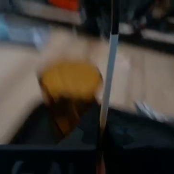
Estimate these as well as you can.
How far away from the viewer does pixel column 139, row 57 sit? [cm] 56.0 cm.
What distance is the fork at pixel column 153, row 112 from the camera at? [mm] 359 mm or so.
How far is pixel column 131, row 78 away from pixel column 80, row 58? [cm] It's about 17.1 cm.
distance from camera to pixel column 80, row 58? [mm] I'd say 500 mm.
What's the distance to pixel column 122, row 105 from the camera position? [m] Maybe 0.363 m.
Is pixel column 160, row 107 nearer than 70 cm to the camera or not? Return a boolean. true
